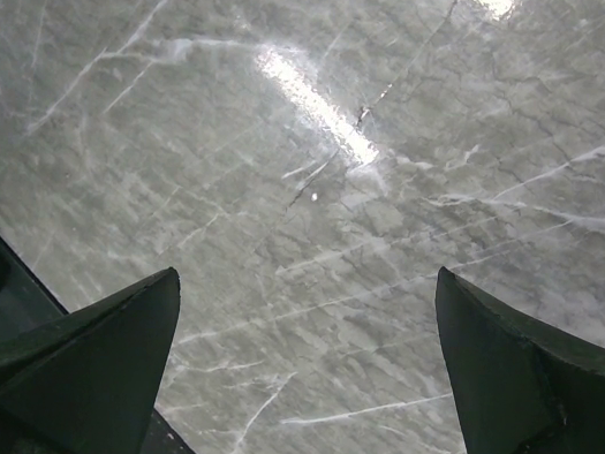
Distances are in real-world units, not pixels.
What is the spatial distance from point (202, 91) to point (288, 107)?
2.35 inches

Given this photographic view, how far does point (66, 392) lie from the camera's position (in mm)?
87

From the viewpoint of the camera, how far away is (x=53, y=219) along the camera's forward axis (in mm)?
378

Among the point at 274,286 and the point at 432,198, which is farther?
the point at 274,286

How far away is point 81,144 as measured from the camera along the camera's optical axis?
33.7 cm

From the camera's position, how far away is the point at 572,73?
0.623ft

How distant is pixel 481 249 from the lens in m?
0.230

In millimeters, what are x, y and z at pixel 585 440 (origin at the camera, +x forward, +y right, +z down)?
(62, 40, 30)

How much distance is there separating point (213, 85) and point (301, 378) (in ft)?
0.652

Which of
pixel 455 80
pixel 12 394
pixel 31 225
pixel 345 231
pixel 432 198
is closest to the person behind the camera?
pixel 12 394

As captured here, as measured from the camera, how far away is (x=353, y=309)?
0.275 meters

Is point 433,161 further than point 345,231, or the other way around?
point 345,231

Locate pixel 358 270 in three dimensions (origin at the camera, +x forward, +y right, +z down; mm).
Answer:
(265, 33, 25)

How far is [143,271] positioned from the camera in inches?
13.69

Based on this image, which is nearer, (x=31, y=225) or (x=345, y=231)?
(x=345, y=231)

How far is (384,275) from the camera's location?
0.259 m

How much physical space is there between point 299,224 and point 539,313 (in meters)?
0.140

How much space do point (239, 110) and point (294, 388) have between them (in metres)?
0.190

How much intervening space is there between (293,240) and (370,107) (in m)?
0.093

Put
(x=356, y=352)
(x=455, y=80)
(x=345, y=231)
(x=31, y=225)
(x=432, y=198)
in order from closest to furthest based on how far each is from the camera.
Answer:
1. (x=455, y=80)
2. (x=432, y=198)
3. (x=345, y=231)
4. (x=356, y=352)
5. (x=31, y=225)

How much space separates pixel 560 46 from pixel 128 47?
24.8cm

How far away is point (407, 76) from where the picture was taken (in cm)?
22.1

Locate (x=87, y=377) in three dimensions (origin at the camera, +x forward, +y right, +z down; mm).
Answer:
(94, -44, 31)
